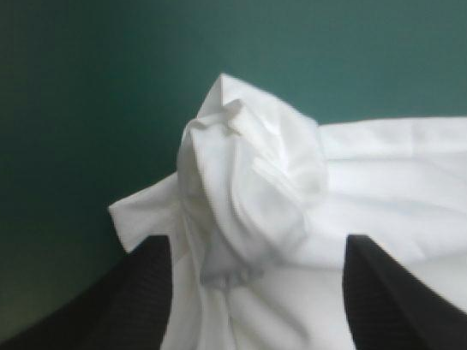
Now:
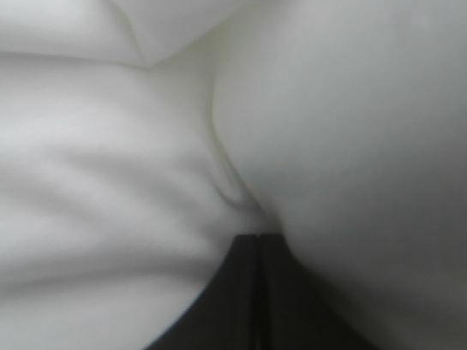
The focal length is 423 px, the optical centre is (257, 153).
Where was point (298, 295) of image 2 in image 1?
on the gripper
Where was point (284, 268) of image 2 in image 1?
on the gripper
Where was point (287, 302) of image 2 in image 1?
on the gripper
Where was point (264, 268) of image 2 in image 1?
on the gripper
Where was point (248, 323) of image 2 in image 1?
on the gripper
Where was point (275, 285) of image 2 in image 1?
on the gripper
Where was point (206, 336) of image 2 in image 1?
on the gripper
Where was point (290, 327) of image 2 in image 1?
on the gripper
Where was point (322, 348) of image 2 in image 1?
on the gripper
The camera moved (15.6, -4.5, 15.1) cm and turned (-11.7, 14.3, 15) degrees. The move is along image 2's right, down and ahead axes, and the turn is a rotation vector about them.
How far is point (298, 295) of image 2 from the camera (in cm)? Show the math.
In image 1: it moves with the camera, so can't triangulate
Depth ≈ 8.4 cm
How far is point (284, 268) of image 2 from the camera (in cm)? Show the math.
In image 1: it moves with the camera, so can't triangulate
Depth ≈ 9.5 cm
